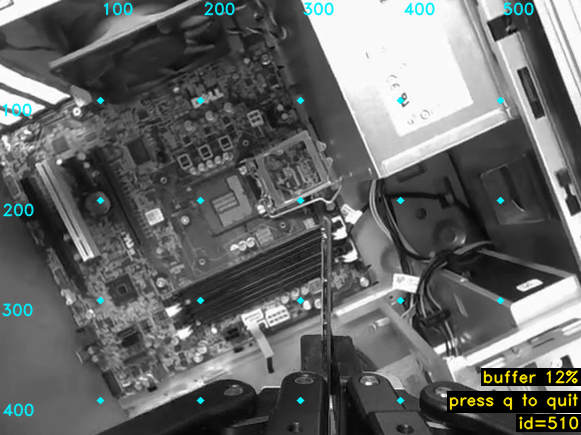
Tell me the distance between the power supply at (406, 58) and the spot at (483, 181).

7.7 cm

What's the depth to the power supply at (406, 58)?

22.7 cm

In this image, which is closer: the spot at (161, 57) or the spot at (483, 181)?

the spot at (483, 181)

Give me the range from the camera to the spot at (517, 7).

21.6 cm

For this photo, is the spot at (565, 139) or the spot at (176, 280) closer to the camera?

the spot at (565, 139)

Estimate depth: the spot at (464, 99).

22.9 cm

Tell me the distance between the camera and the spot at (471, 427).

9.6 cm

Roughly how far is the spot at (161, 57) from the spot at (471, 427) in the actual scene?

25.8 cm

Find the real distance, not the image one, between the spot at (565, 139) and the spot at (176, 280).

29.6 cm

